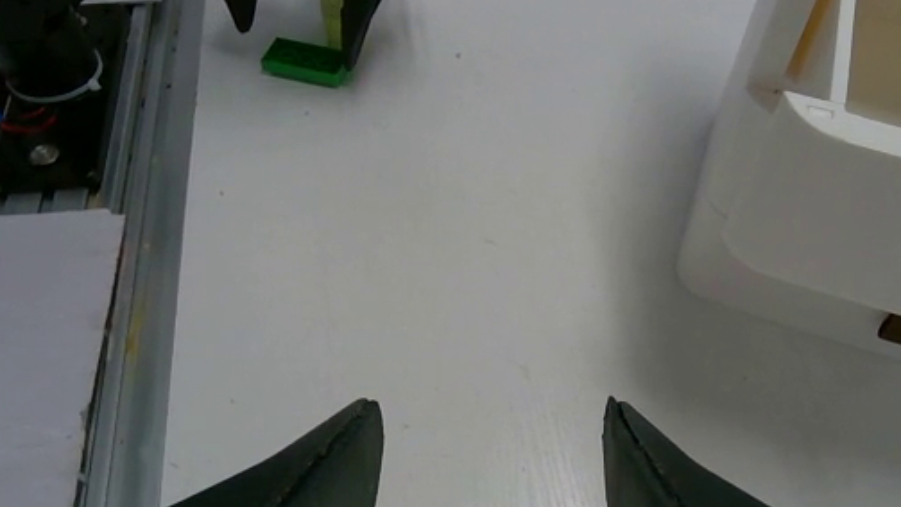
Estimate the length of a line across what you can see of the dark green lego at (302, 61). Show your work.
True size ≈ 6.9 cm
Edge pixels: (265, 54), (350, 72)
Size in the image = √((350 − 265)² + (72 − 54)²) = 87 px
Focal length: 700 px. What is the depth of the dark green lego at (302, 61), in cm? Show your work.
Distance = focal length × true size / size in the image = 700 × 6.9 / 87 = 55.5 cm
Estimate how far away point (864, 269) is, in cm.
26.9
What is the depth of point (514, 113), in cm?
54.8
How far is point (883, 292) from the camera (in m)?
0.275
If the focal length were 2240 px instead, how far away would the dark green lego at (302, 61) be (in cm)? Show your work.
Distance = focal length × true size / size in the image = 2240 × 6.9 / 87 = 177.7 cm
